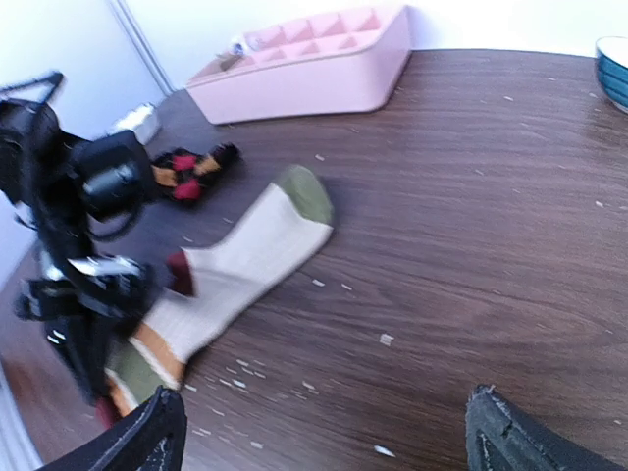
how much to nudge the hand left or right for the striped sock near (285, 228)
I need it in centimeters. left 3.0 centimeters
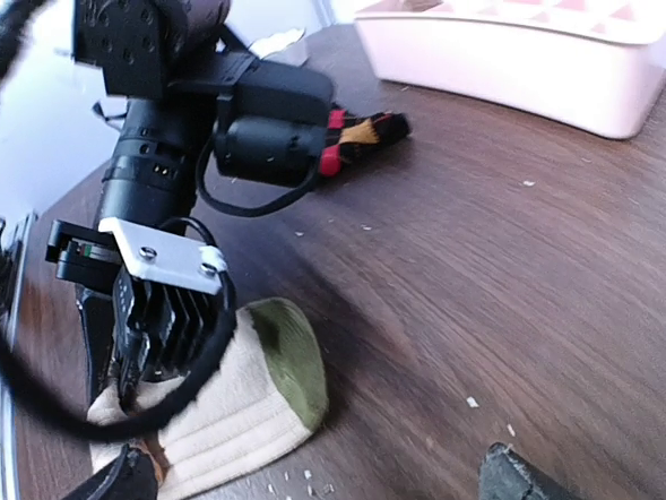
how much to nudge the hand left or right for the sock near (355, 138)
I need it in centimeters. right 3.4 centimeters
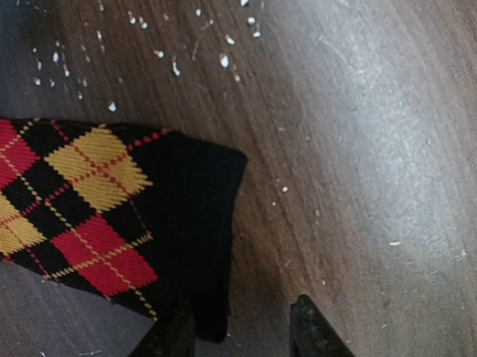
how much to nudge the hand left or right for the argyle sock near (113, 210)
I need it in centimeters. left 5.1 centimeters
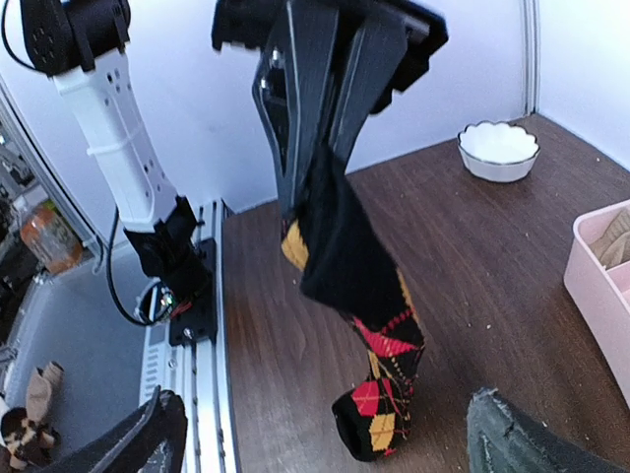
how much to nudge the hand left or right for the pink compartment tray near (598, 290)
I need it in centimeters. right 26.2 centimeters
